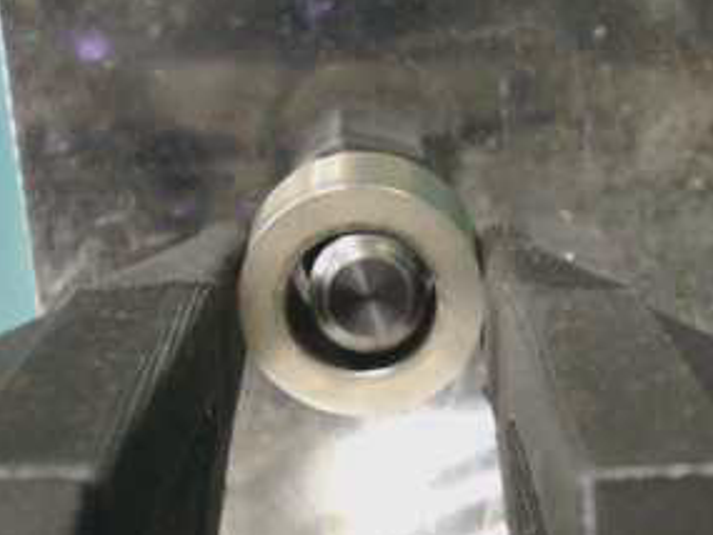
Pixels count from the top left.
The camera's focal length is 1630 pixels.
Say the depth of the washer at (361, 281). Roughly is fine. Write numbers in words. Sixteen centimetres
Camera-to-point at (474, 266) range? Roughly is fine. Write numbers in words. Sixteen centimetres
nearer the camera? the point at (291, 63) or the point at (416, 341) The point at (416, 341)
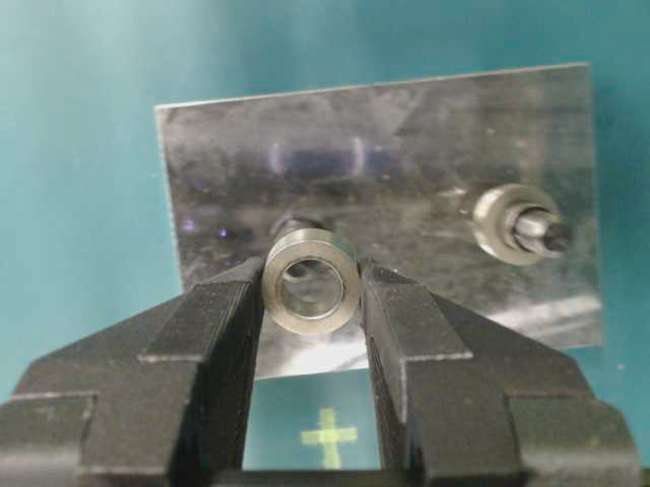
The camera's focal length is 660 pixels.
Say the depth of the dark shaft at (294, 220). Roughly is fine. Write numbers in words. Twenty-two centimetres
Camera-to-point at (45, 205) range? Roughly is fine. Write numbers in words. Twenty-five centimetres
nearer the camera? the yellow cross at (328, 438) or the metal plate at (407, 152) The metal plate
